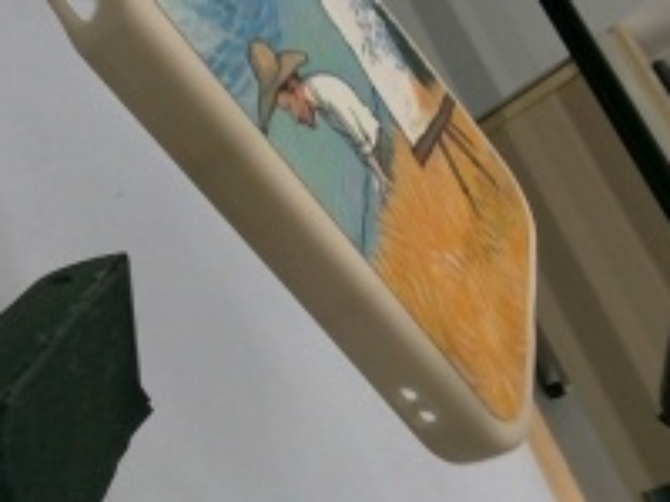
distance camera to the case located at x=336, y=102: 108 millimetres.
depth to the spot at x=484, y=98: 1519 millimetres.
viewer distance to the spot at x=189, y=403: 253 millimetres.
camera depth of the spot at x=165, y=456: 234 millimetres.
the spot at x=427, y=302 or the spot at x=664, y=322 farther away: The spot at x=664, y=322.
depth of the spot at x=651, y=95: 1374 millimetres.
